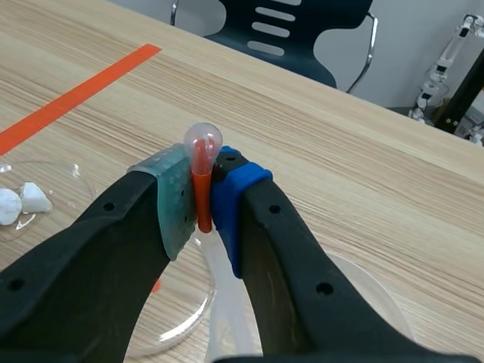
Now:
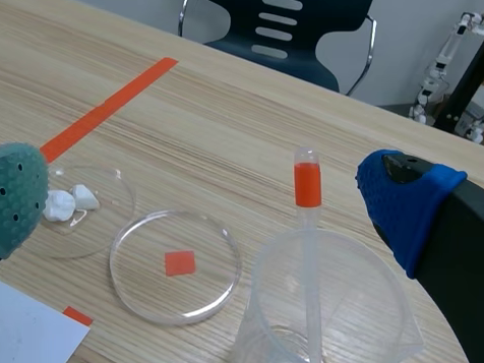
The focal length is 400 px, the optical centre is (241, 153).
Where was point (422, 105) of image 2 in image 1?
[421, 108]
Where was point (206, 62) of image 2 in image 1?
[192, 51]
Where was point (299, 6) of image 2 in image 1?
[298, 1]
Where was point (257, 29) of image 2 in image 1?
[254, 25]
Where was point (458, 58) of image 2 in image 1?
[459, 61]
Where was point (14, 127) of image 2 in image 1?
out of view
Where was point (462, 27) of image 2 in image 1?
[464, 30]
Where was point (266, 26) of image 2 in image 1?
[263, 22]
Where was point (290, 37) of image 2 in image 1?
[287, 33]
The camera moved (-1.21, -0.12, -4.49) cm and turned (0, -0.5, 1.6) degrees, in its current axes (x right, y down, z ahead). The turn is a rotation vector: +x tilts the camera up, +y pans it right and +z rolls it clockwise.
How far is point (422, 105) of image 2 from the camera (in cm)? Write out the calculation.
In image 1: (421, 108)
Lens distortion: small
With the camera's turn undone = (421, 108) rotated by (0, 0.5, -1.6) degrees = (424, 103)
Parallax in x = 424 - 422 = 2 px, too small to triangulate
Depth ≈ 175.2 cm
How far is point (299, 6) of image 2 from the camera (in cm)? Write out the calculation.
In image 1: (298, 1)
Lens distortion: small
With the camera's turn undone = (298, 1) rotated by (0, 0.5, -1.6) degrees = (297, -1)
Parallax in y = -1 - 6 = -7 px, too small to triangulate
Depth ≈ 112.3 cm
